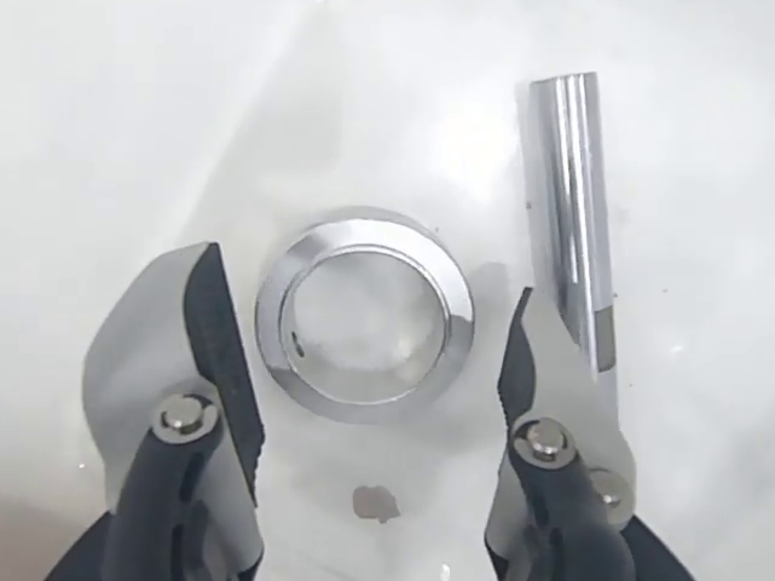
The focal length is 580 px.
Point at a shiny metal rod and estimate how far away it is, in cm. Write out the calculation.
Location: (566, 177)
Opposite edges: (533, 244), (607, 238)
Apparent size = √((607 − 533)² + (244 − 238)²) = 74 px
True size ≈ 1.6 cm
Depth = focal length × true size / apparent size = 580 × 1.6 / 74 = 12.5 cm
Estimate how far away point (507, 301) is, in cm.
14.3
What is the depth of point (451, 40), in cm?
12.7
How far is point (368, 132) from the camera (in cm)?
13.2
